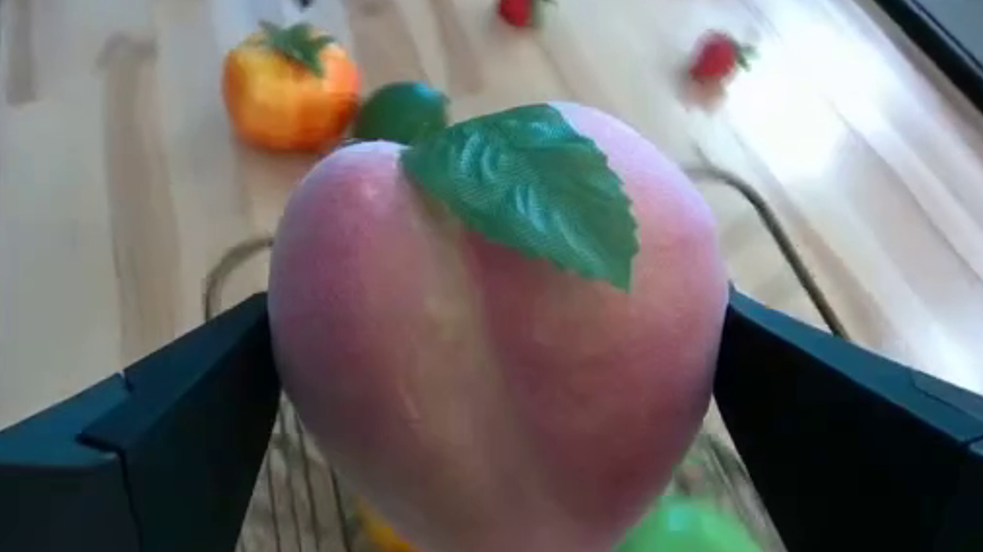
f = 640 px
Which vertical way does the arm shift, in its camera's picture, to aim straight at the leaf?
Up.
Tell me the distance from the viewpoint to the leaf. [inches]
3 inches.
